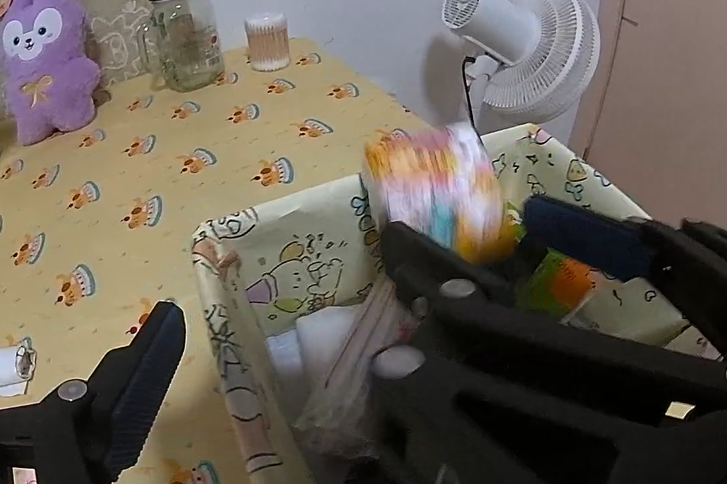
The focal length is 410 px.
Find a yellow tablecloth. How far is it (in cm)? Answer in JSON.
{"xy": [140, 202], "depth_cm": 34.0}
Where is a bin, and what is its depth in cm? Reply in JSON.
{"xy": [226, 268], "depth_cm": 16.1}
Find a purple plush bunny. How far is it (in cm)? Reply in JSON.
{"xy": [45, 54], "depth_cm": 40.6}
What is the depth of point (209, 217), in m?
0.318
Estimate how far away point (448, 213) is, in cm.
14.8
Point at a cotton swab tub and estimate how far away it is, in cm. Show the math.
Position in the image: (267, 41)
Edge pixels: (247, 45), (289, 41)
Span in pixels = sqrt((289 - 247)**2 + (45 - 41)**2) = 42 px
Real span ~ 5.6 cm
Depth = focal length * real span / span in pixels = 410 * 5.6 / 42 = 54.7 cm
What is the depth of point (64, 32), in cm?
41.5
